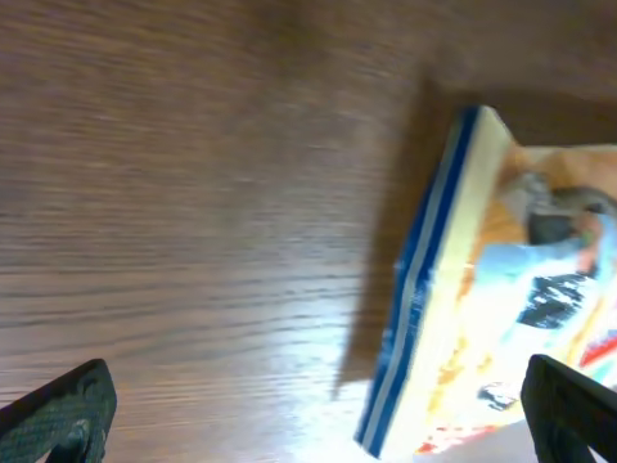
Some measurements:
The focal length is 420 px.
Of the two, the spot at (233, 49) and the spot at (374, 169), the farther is the spot at (374, 169).
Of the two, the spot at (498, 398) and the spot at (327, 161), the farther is the spot at (498, 398).
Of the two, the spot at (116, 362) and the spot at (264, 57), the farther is the spot at (116, 362).
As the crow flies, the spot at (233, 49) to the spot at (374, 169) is 58 mm.
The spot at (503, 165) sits 135 mm from the camera.
